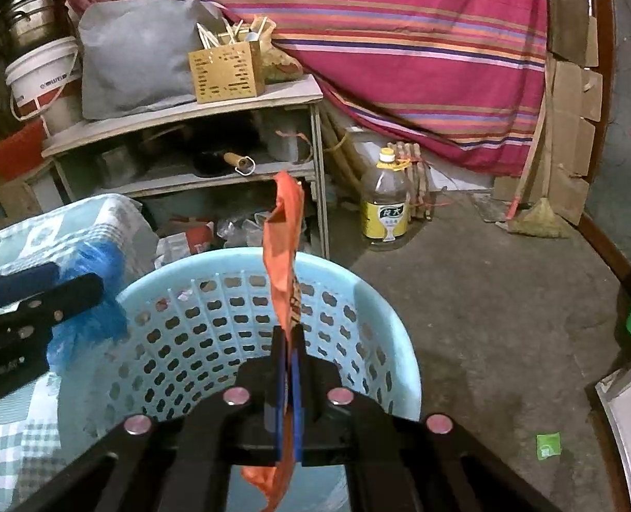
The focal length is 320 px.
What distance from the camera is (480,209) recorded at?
1.251 metres

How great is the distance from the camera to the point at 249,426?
0.235 feet

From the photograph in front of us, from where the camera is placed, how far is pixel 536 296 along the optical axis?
870 mm

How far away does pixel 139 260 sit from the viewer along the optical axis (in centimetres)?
42.1

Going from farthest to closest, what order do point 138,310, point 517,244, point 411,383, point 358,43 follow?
point 517,244, point 358,43, point 138,310, point 411,383

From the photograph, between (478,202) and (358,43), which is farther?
(478,202)

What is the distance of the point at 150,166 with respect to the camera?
87.6 cm

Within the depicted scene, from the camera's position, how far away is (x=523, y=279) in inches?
36.62

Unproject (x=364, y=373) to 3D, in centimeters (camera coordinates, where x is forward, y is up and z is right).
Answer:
(25.4, -9.8, 4.3)

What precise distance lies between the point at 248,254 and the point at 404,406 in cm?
18.0

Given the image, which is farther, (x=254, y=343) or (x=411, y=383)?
(x=254, y=343)

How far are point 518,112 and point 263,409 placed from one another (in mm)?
1420

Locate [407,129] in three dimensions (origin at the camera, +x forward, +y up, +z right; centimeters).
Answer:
(106.6, 45.9, 34.4)

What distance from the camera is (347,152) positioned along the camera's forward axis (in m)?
1.023

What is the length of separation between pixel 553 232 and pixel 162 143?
1.536 metres

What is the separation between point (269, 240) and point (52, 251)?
0.398 m

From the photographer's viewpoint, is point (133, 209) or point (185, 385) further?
point (133, 209)

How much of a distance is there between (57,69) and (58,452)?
1108 millimetres

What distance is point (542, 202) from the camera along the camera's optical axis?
1.077m

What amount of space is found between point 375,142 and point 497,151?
535mm

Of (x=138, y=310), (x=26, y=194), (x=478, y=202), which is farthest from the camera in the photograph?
(x=478, y=202)

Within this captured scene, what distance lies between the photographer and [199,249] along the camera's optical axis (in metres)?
0.948

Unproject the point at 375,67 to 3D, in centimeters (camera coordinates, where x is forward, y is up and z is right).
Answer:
(88.8, 60.4, 20.5)
